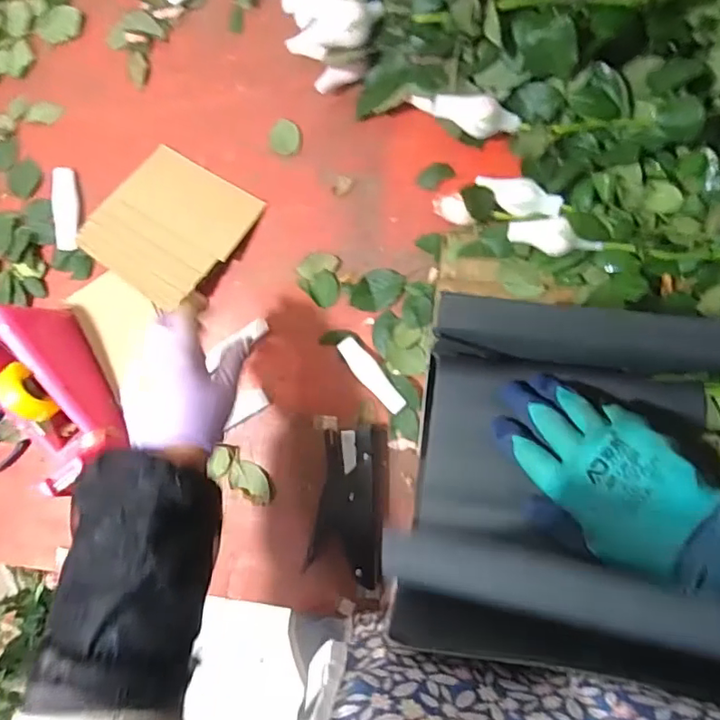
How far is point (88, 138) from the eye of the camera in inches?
23.38

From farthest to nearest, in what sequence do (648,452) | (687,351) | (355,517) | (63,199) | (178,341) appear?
(63,199)
(355,517)
(687,351)
(178,341)
(648,452)

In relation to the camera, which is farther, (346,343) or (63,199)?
(63,199)

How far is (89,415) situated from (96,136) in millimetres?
311

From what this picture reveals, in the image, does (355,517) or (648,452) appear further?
(355,517)

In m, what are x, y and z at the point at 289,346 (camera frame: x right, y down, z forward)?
(-0.072, -0.013, 0.554)

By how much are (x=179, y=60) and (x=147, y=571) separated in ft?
1.731

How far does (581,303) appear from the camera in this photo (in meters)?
0.494

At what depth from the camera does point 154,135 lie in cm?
59.0

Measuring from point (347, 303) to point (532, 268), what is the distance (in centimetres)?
18.1

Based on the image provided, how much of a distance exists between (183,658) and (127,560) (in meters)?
0.085

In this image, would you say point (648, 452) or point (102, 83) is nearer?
point (648, 452)

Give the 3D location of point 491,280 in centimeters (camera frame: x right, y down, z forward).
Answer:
(12.6, -7.6, 51.8)

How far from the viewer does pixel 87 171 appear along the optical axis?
59.4cm

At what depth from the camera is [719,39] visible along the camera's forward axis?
468mm

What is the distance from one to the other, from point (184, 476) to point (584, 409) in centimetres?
28.2

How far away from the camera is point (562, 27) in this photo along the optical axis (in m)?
0.463

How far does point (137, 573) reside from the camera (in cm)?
32.9

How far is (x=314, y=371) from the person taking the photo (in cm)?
54.9

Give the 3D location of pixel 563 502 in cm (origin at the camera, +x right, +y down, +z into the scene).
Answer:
(14.2, 9.9, 37.8)

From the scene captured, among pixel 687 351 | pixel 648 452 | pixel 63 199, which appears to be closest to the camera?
pixel 648 452

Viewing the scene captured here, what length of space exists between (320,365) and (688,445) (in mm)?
325

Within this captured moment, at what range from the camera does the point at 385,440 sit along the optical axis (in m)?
0.531
